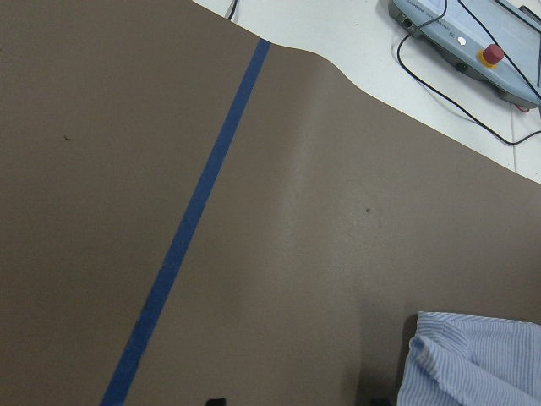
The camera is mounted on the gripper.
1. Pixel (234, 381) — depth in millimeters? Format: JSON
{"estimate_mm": 214}
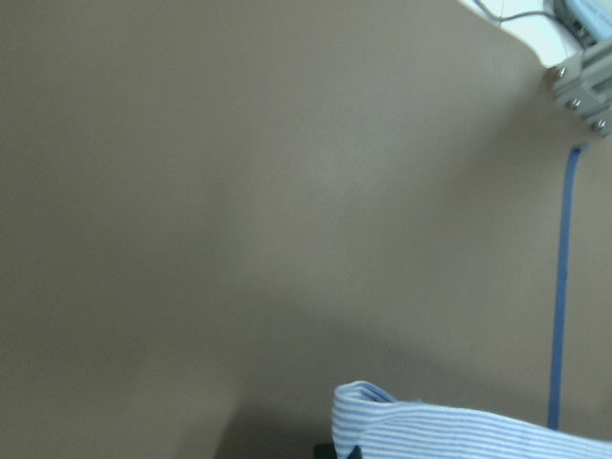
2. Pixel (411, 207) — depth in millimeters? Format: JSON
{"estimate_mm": 257}
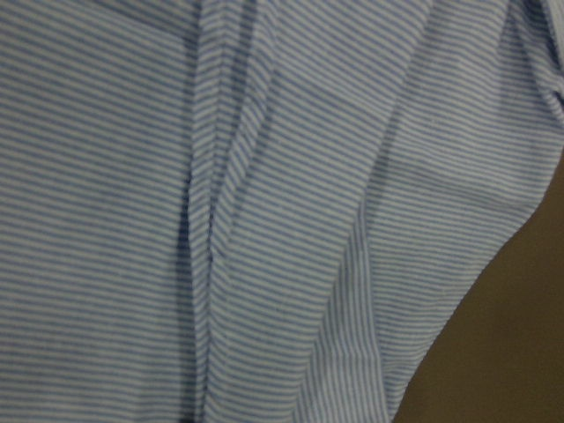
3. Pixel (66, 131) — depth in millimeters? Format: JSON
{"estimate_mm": 112}
